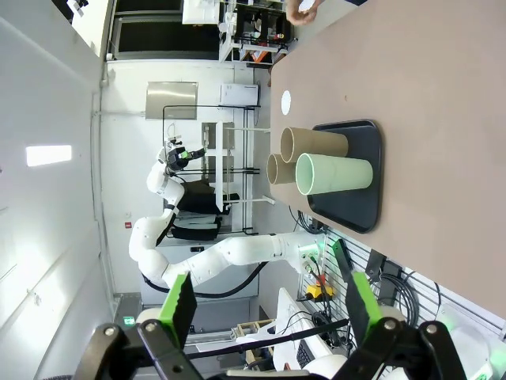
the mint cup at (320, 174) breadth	7cm.
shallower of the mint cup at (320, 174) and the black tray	The mint cup.
